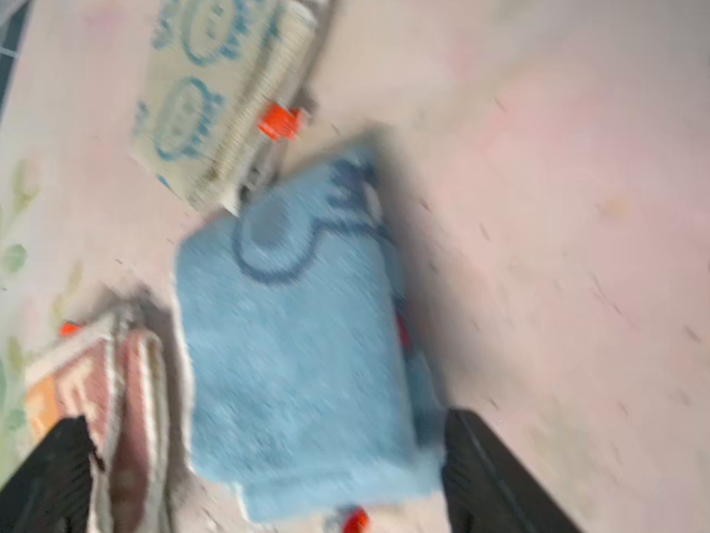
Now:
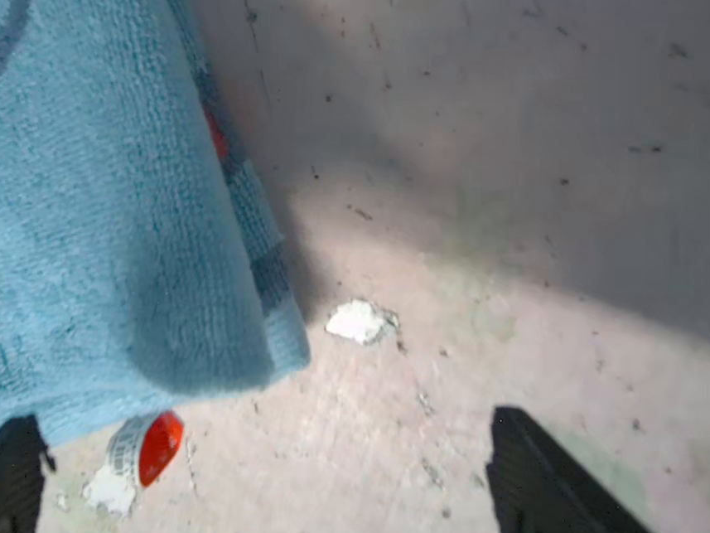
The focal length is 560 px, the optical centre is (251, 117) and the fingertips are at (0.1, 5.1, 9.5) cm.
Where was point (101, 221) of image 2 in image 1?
[336, 368]
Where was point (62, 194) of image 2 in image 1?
[318, 349]
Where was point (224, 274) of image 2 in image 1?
[396, 409]
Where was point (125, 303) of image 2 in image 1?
[342, 417]
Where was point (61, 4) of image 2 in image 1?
[331, 252]
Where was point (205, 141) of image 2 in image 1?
[394, 335]
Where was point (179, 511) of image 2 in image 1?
out of view
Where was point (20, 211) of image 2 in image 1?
[295, 355]
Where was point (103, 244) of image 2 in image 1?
[336, 381]
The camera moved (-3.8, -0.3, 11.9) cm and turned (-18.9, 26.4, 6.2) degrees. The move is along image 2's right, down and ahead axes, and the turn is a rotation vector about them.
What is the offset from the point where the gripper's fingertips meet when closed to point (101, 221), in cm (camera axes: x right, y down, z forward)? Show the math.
Same point in image 1: (336, 368)
Lens distortion: small, but non-square pixels can throw off triangulation
Depth ≈ 11.9 cm
Right of the camera = (x - centre x) · depth / focal length = (101 - 251) · 11.9 / 560 = -3.2 cm
Down from the camera = (y - centre y) · depth / focal length = (221 - 117) · 11.9 / 560 = 2.2 cm
From the fingertips = (right, down, depth) - fingertips = (-3.2, 2.2, 11.9) - (0.1, 5.1, 9.5) = (-3.3, -2.9, 2.4) cm
Between the fingers? no
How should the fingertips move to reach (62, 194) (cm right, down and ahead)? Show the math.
Same point in image 1: (318, 349)
Lens distortion: small, but non-square pixels can throw off triangulation
Depth ≈ 12.4 cm
Right of the camera = (x - centre x) · depth / focal length = (62 - 251) · 12.4 / 560 = -4.2 cm
Down from the camera = (y - centre y) · depth / focal length = (194 - 117) · 12.4 / 560 = 1.7 cm
From the fingertips = (right, down, depth) - fingertips = (-4.2, 1.7, 12.4) - (0.1, 5.1, 9.5) = (-4.3, -3.4, 2.9) cm
Between the fingers? no
